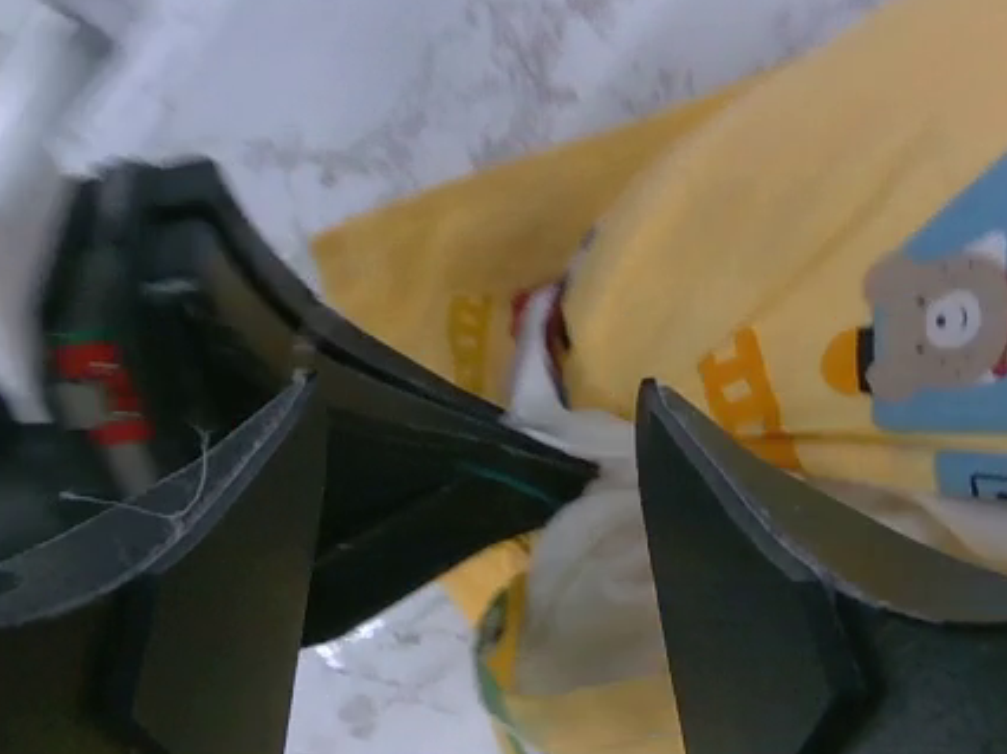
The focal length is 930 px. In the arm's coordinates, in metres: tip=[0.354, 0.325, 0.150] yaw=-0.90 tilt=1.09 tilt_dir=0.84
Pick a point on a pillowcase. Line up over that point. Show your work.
Pillowcase: pixel (923, 185)
Spot straight below the gripper: (567, 425)
Offset right in the image ≈ 0.078 m
Offset up in the image ≈ 0.049 m
Image right, in the arm's axes = (cos(yaw), sin(yaw)) = (cos(-0.90), sin(-0.90)) = (0.622, -0.783)
Image up, in the arm's axes = (-sin(yaw), cos(yaw)) = (0.783, 0.622)
Move = offset right * image right + offset up * image up = 0.078 * (0.622, -0.783) + 0.049 * (0.783, 0.622) = (0.087, -0.031) m
Goal = tip + move = (0.354, 0.325) + (0.087, -0.031) = (0.441, 0.294) m
Distance to move = sqrt(0.087^2 + (-0.031)^2) = 0.092 m
Lined up before moving (within 0.02 m)? 0.092 >= 0.02, so no
